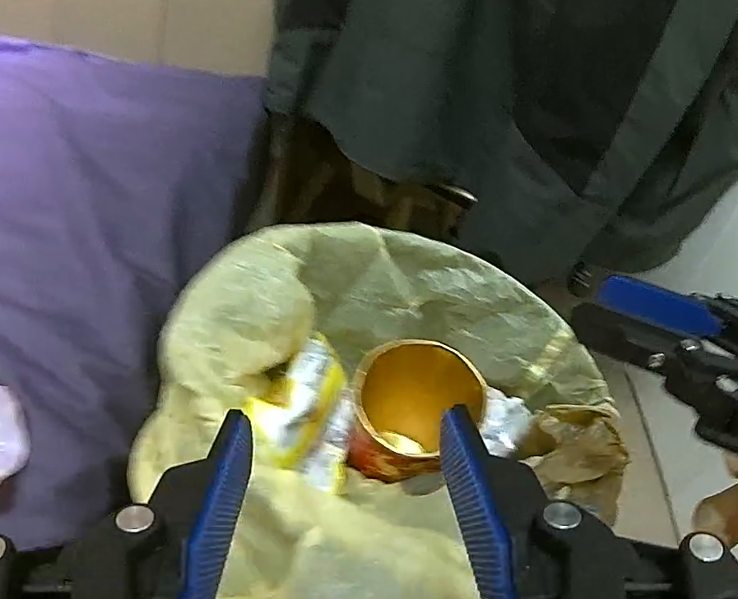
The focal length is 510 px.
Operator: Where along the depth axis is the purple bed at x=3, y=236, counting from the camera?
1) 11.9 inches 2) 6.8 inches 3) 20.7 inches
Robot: 1
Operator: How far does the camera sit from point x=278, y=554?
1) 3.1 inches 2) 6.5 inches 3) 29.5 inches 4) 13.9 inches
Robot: 2
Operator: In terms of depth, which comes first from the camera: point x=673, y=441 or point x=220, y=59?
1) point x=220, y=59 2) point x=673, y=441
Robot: 1
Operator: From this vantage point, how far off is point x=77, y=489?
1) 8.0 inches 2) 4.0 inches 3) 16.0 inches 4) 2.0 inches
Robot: 1
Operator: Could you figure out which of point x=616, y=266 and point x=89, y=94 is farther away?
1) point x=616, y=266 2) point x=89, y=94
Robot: 1
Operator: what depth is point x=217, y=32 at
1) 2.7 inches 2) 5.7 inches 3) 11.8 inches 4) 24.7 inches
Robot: 4
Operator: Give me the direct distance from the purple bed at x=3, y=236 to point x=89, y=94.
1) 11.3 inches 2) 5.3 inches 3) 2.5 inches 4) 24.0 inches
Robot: 1
